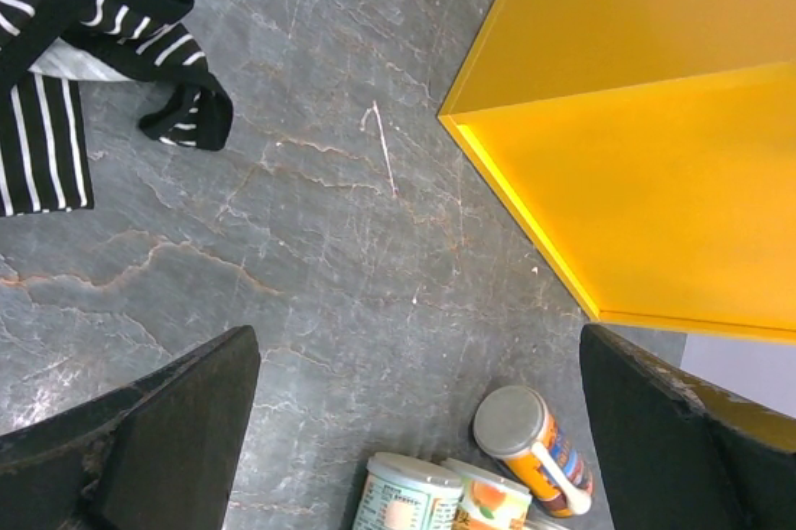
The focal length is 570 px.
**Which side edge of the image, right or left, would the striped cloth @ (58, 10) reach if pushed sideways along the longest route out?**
right

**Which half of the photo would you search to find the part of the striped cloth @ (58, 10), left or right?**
left

